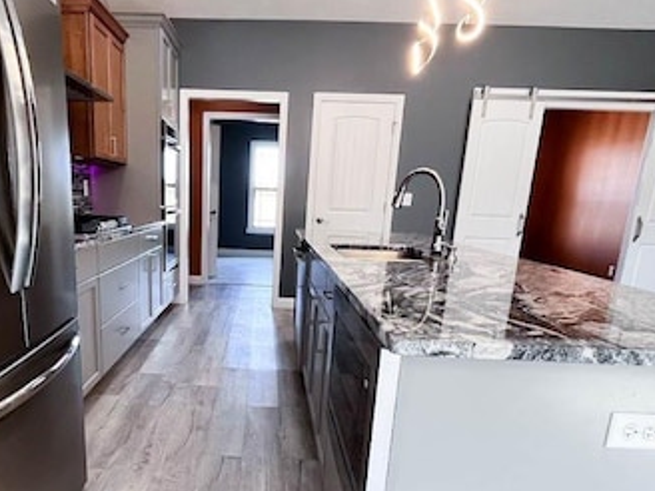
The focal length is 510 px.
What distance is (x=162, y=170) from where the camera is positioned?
15.0 feet

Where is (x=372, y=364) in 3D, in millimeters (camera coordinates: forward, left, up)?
(1179, -94, -279)

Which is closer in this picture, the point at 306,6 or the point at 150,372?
the point at 150,372

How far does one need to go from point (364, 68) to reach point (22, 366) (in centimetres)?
492

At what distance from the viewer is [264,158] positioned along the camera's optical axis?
9686 mm

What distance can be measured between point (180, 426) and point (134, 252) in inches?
58.1

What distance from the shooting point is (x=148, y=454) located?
2128mm

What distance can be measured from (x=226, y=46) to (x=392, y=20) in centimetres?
160

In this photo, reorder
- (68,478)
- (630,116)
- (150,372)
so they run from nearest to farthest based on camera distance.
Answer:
(68,478), (150,372), (630,116)

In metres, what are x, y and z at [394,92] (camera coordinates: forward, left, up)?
(5.61, -0.58, 1.44)

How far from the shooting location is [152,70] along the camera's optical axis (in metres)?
4.60

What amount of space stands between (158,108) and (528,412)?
14.0 ft

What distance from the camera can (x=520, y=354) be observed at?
961 mm

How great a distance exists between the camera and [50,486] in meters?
1.37

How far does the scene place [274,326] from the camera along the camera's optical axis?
4750mm

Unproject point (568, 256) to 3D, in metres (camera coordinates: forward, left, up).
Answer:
(7.98, -3.27, -0.26)

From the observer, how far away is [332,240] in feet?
10.7

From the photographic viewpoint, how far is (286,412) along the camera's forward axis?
276cm

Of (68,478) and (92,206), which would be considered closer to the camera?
(68,478)

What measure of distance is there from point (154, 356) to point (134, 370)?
0.34 meters

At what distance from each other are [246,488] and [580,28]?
5509 millimetres

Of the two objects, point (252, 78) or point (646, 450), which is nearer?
point (646, 450)

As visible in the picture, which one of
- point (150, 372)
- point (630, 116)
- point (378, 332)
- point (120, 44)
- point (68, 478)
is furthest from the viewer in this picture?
point (630, 116)
